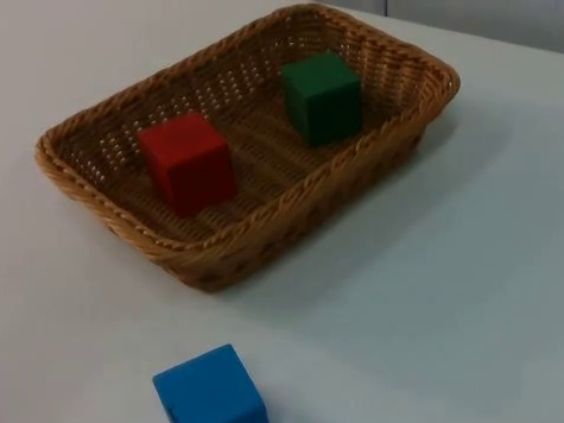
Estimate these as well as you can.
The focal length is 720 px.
Straight-line distance, the green cube at pixel (323,88) to the red cube at pixel (185,153): 12.5 cm.
Between the blue cube at pixel (209,397) and the red cube at pixel (185,153), the one that comes first in depth is the blue cube.
The span of the red cube at pixel (185,153) from edge to edge is 6.3 cm.
Side to side, the width of the green cube at pixel (323,88) is about 6.4 cm.
